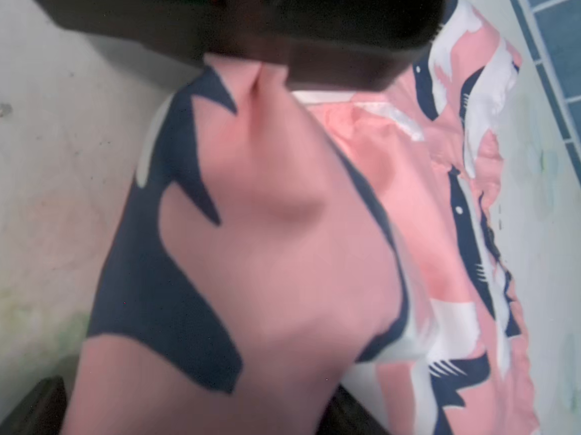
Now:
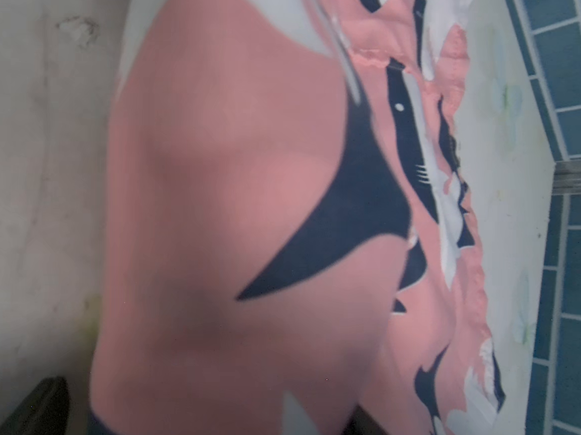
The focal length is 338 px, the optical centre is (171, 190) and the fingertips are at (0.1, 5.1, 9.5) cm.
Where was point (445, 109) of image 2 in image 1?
[484, 203]
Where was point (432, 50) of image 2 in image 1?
[471, 151]
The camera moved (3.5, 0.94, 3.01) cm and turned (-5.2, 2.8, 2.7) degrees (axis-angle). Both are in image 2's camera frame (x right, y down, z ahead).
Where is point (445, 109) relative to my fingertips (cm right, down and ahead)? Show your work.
Same point in image 1: (484, 203)
Lens distortion: small, but non-square pixels can throw off triangulation
Estimated depth ~ 20.5 cm
Right of the camera ~ 16.6 cm
Down from the camera ~ -4.7 cm
From the fingertips = (right, down, depth) - fingertips = (16.6, -4.7, 20.5) - (0.1, 5.1, 9.5) = (16.5, -9.8, 11.0) cm
Between the fingers? no
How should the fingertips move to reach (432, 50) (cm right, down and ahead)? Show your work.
Same point in image 1: (471, 151)
Lens distortion: small, but non-square pixels can throw off triangulation
Estimated depth ~ 19.5 cm
Right of the camera ~ 15.0 cm
Down from the camera ~ -7.6 cm
From the fingertips = (right, down, depth) - fingertips = (15.0, -7.6, 19.5) - (0.1, 5.1, 9.5) = (14.9, -12.7, 10.0) cm
Between the fingers? no
